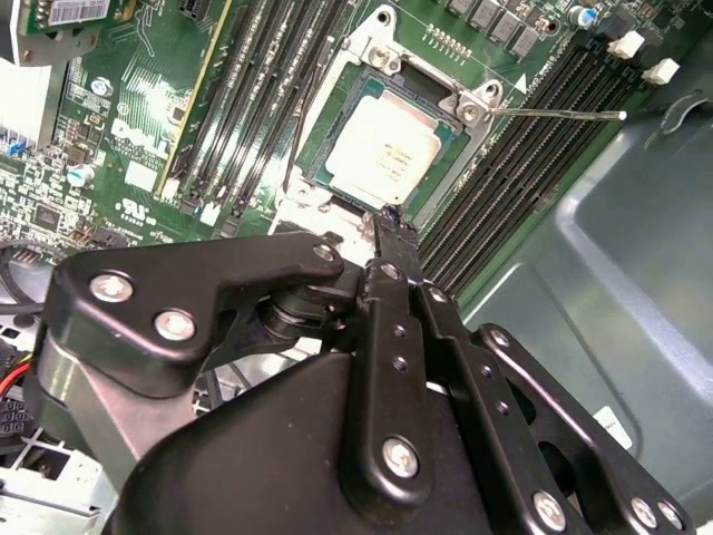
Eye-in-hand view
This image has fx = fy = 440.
Point to the cpu. If it isn't there, say "NOT_FOUND". -> [384, 151]
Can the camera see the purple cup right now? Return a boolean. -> false
